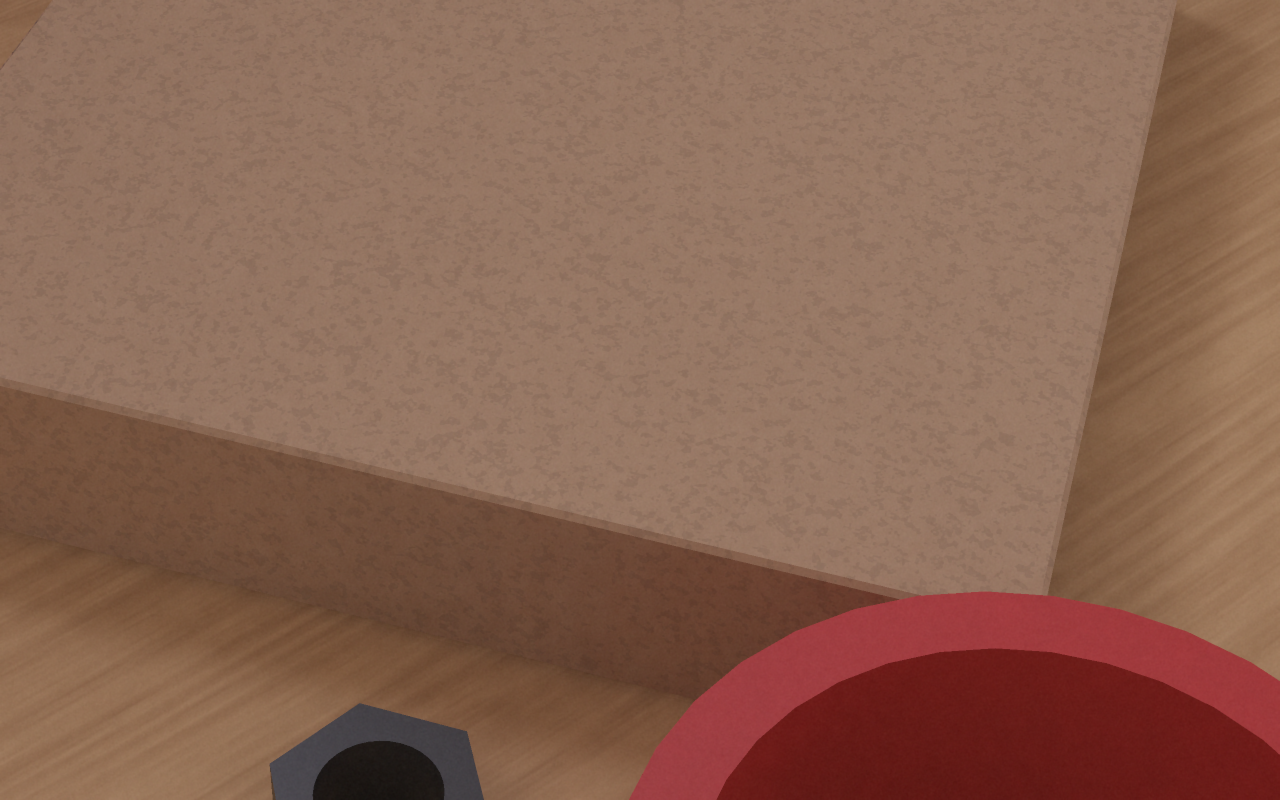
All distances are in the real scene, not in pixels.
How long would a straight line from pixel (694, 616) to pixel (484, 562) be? 29 millimeters.
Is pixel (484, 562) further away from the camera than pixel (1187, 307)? No.
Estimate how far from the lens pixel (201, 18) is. 410 millimeters.
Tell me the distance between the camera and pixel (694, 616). 343 millimeters.
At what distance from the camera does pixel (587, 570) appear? 343 millimeters.
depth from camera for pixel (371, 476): 342 millimeters.
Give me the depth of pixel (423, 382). 353 millimeters.
